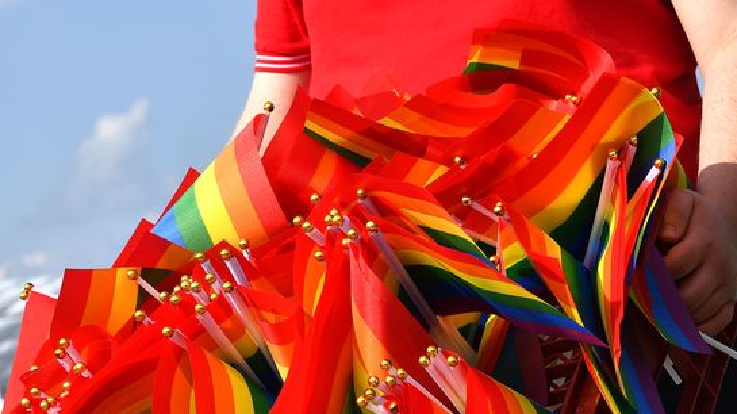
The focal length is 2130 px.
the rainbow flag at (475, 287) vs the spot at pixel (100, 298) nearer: the rainbow flag at (475, 287)
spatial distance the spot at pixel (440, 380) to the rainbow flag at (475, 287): 0.06 meters
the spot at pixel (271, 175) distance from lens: 1.32 meters
